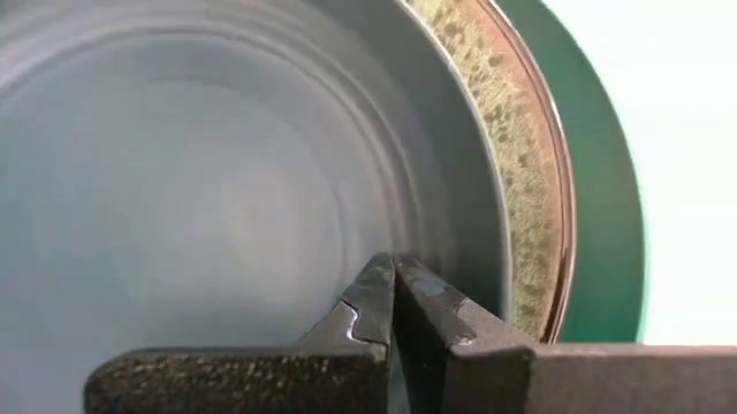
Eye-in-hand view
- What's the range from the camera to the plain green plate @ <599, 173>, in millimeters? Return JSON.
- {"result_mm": 111}
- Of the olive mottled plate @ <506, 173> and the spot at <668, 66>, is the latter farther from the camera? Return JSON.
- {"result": true}
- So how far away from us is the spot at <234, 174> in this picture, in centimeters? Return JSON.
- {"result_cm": 12.4}
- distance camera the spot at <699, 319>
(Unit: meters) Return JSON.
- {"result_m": 0.139}
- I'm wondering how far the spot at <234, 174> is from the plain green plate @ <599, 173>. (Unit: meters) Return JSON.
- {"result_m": 0.114}
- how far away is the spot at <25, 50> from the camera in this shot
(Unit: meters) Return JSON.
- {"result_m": 0.124}
